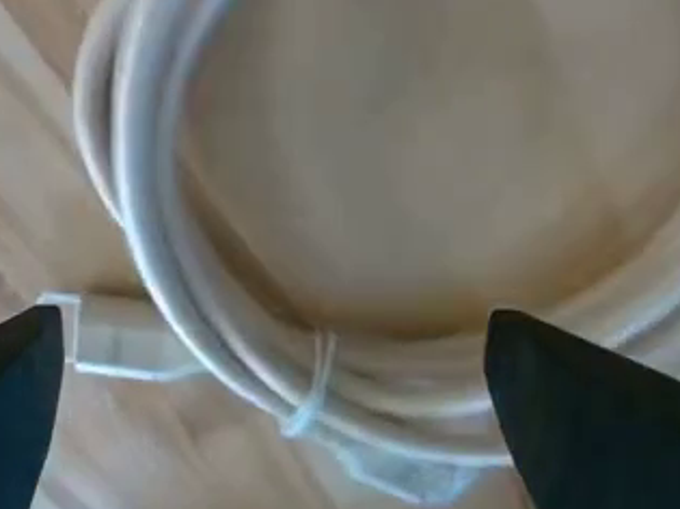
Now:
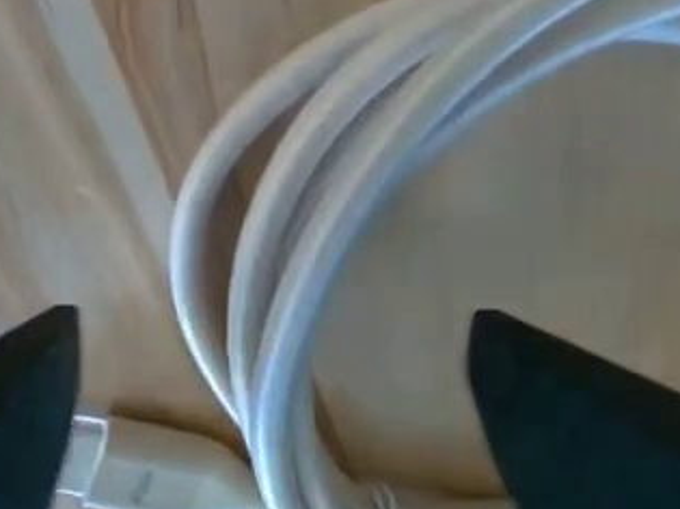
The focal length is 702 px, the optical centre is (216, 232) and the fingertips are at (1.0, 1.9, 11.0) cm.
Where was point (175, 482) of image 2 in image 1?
[142, 339]
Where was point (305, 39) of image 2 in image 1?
out of view
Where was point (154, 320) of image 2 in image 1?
[94, 210]
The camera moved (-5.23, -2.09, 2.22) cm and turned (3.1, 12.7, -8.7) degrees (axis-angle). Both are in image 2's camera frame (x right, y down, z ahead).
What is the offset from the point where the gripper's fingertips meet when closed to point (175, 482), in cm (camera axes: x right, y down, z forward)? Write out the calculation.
In image 1: (142, 339)
Lens distortion: small
With the camera's turn undone = (142, 339) rotated by (-3.1, -12.7, 8.7) degrees = (-43, 359)
Shift in x = -43 - 175 = -218 px
Pixels from centre = -43 - 216 = -259 px
Depth = (focal length * move right - pixels from centre * move ahead) / shift = (702 * (-5.23) - (-259) * 2.22) / (-218) = (-3671.46 - (-574.98)) / (-218) = -3096.48 / (-218) = 14.2 cm
Right of the camera = (x - centre x) * depth / focal length = (175 - 216) * 14.2 / 702 = -0.8 cm
Down from the camera = (y - centre y) * depth / focal length = (482 - 232) * 14.2 / 702 = 5.1 cm
From the fingertips = (right, down, depth) - fingertips = (-0.8, 5.1, 14.2) - (1.0, 1.9, 11.0) = (-1.8, 3.2, 3.2) cm
Between the fingers? no
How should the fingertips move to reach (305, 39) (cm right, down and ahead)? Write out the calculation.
In image 1: out of view, so can't triangulate
Estimated depth ~ 11.3 cm
Right of the camera = (x - centre x) * depth / focal length = (305 - 216) * 11.3 / 702 = 1.4 cm
Down from the camera = (y - centre y) * depth / focal length = (39 - 232) * 11.3 / 702 = -3.1 cm
From the fingertips = (right, down, depth) - fingertips = (1.4, -3.1, 11.3) - (1.0, 1.9, 11.0) = (0.4, -5.0, 0.3) cm
Between the fingers? no
